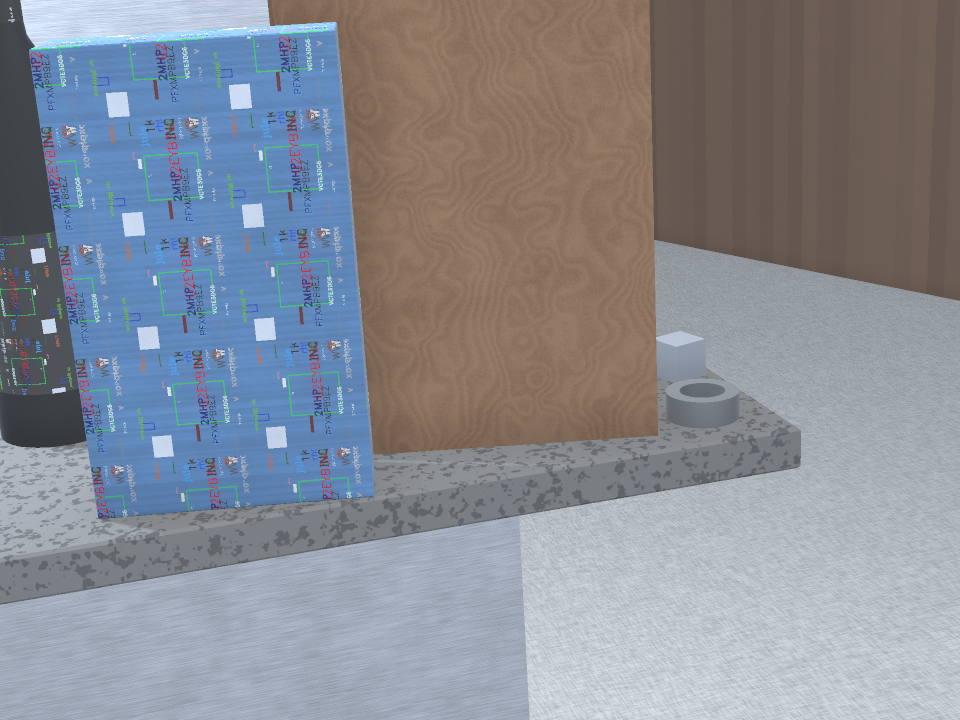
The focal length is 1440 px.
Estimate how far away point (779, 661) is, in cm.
252.5
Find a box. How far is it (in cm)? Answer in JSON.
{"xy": [209, 265], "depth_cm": 85.9}
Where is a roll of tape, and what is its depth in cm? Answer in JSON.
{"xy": [702, 403], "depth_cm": 98.9}
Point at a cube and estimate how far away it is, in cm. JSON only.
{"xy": [680, 356], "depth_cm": 108.4}
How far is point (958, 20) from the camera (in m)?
4.378
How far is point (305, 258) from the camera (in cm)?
86.2
